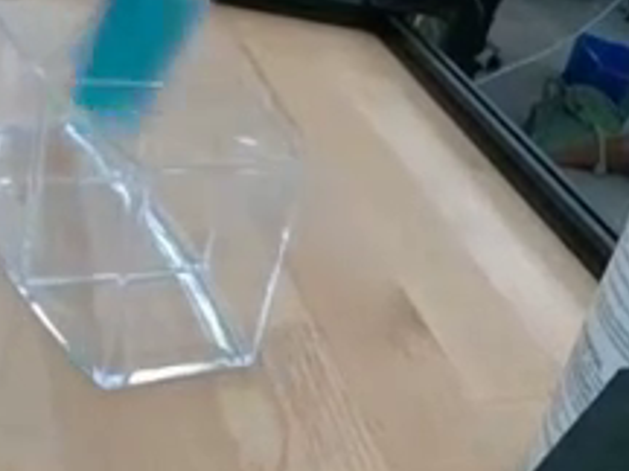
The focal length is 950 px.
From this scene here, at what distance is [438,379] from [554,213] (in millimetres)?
182

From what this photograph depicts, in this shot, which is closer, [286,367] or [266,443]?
[266,443]

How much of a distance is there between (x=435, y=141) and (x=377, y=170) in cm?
7.6

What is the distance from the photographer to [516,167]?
1.798 ft

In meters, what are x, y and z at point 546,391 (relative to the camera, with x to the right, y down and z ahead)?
(0.091, 0.062, 0.367)

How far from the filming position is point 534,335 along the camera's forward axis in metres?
0.403

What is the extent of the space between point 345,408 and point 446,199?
195mm

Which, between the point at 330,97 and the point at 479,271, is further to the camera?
the point at 330,97

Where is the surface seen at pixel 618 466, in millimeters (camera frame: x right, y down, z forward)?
(25, 19, 74)

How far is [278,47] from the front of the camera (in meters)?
0.646

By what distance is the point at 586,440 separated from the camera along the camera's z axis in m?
0.081

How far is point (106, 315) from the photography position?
1.155 ft

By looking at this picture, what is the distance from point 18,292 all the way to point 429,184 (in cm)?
23.1

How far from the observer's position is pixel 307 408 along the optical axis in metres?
0.329

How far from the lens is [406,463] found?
31.5cm

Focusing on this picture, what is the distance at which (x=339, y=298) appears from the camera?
15.54 inches

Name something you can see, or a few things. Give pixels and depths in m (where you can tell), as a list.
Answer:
- small teal toothpaste tube (152,7): 0.306 m
- small clear plastic cup (129,239)

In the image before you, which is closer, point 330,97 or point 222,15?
point 330,97
